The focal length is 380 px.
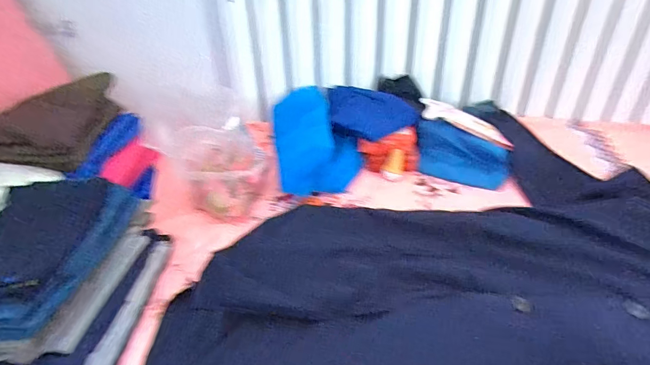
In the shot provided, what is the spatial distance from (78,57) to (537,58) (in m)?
1.266

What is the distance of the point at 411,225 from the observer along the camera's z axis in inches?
27.99

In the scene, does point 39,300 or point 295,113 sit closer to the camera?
point 39,300

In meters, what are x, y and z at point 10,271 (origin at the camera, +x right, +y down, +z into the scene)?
(-0.359, 0.102, 0.437)

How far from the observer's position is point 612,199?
750mm

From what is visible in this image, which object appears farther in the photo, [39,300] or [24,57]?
[24,57]

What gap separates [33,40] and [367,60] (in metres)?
0.969

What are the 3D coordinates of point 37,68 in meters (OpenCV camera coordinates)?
(-0.840, -0.332, 1.118)

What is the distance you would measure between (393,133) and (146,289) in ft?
1.979

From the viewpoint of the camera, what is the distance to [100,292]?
1.757 ft

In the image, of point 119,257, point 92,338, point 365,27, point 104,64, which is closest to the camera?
point 92,338

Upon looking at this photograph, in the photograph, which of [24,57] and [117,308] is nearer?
[117,308]

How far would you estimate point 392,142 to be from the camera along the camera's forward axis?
2.930ft

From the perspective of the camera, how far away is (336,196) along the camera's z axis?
2.691 ft

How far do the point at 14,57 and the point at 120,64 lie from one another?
284mm

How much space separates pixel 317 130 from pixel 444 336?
1.802ft

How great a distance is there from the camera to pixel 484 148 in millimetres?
848

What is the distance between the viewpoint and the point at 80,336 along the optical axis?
506 millimetres

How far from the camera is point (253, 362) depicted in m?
0.504

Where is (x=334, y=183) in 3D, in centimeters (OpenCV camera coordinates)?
(2.1, 0.2, 84.2)

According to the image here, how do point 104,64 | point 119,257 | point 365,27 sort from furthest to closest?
point 104,64
point 365,27
point 119,257

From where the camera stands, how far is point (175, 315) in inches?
21.96

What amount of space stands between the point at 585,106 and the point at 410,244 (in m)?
0.789
